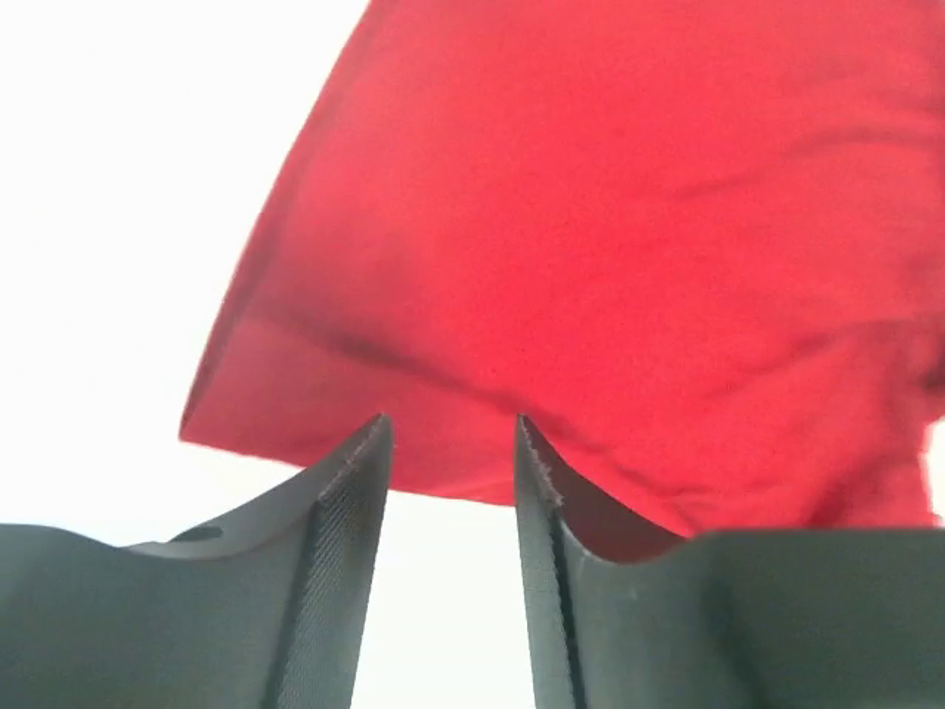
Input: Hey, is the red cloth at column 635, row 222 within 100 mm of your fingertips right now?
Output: nope
